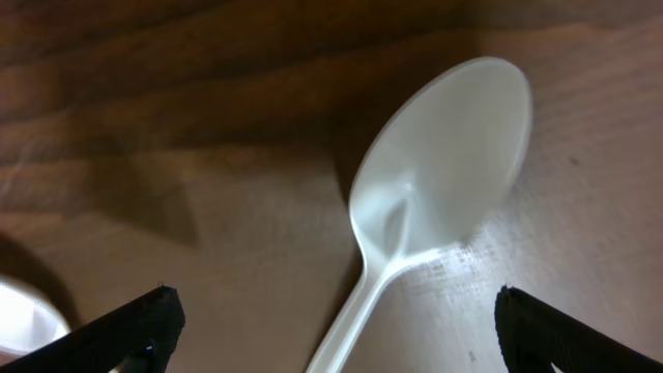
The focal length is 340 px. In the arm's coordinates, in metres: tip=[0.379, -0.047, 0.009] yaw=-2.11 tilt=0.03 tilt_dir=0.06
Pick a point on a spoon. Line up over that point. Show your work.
Spoon: pixel (440, 165)
Going straight down, the gripper lands at: (332, 264)
Offset right in the image ~ 0.031 m
Offset up in the image ~ 0.036 m
Image right, in the arm's axes = (cos(yaw), sin(yaw)) = (cos(-2.11), sin(-2.11)) = (-0.513, -0.858)
Image up, in the arm's axes = (-sin(yaw), cos(yaw)) = (0.858, -0.513)
Move = offset right * image right + offset up * image up = 0.031 * (-0.513, -0.858) + 0.036 * (0.858, -0.513) = (0.015, -0.045) m
New position = tip + move = (0.379, -0.047) + (0.015, -0.045) = (0.394, -0.092) m
Distance to move = sqrt(0.015**2 + (-0.045)**2) = 0.047 m
Lined up already (within 0.02 m)? 0.047 >= 0.02, so no
